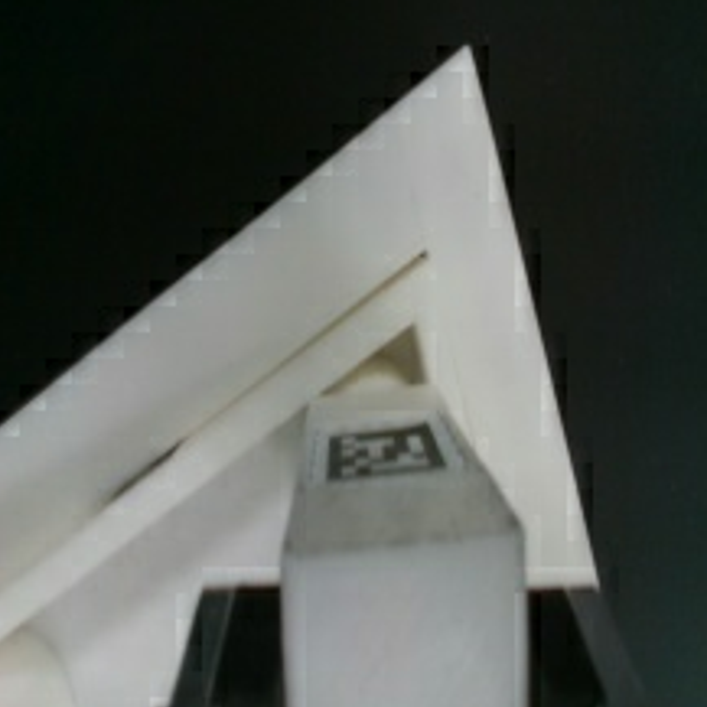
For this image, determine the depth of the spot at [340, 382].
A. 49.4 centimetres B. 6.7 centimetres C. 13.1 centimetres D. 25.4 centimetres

C.

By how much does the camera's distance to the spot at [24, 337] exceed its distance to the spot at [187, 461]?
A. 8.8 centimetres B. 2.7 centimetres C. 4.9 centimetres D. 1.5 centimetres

B.

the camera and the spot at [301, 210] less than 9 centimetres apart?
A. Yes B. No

B.

